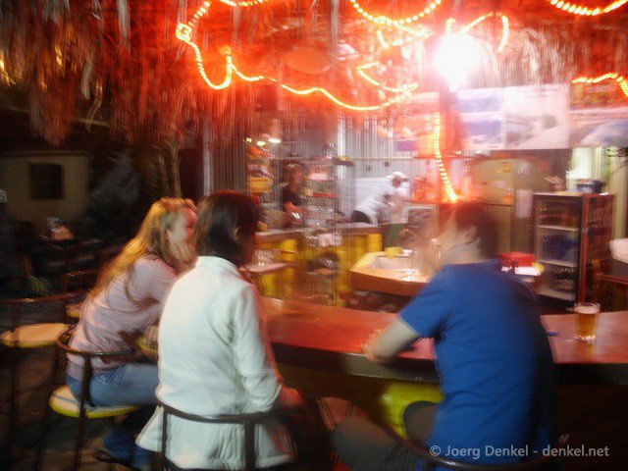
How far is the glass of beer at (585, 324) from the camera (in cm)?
197.5
